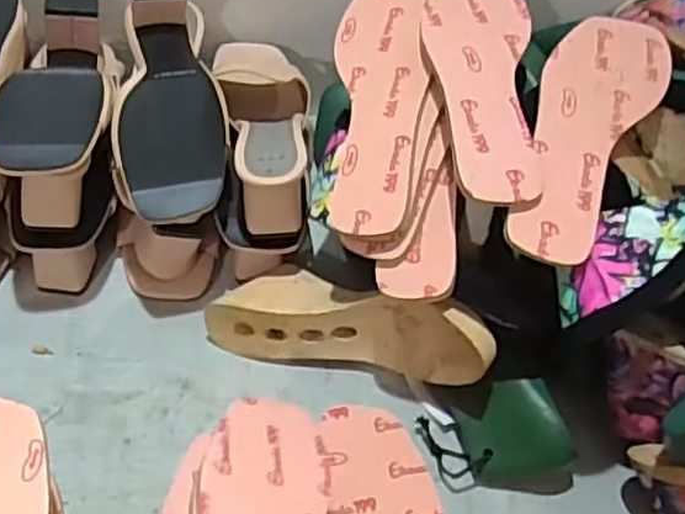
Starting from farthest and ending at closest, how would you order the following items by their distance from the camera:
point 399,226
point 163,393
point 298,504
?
point 163,393 → point 399,226 → point 298,504

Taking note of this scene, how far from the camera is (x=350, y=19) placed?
0.664 meters

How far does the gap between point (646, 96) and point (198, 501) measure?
42.9cm

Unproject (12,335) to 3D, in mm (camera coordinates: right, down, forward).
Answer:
(-284, 68, 643)

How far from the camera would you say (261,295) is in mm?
637

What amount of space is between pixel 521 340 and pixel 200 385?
0.856ft

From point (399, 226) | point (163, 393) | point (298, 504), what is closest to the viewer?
point (298, 504)

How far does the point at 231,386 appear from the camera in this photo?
643 mm

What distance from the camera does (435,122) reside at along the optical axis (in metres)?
0.602

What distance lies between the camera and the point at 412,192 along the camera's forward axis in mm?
577

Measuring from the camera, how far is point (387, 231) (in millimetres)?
561

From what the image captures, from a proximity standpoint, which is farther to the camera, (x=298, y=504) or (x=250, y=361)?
(x=250, y=361)

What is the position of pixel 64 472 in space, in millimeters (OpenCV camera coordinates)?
(-212, 165, 575)

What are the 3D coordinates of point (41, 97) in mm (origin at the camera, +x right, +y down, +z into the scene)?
(-238, -126, 589)

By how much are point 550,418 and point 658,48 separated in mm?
298

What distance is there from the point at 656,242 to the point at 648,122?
0.135m

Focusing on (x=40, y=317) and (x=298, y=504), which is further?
(x=40, y=317)

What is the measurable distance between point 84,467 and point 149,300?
16.2 centimetres

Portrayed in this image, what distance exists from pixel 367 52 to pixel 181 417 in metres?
0.334

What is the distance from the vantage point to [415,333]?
0.612 metres

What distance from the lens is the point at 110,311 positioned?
26.37 inches

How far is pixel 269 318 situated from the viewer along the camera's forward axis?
62.9cm

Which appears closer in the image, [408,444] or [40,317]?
[408,444]
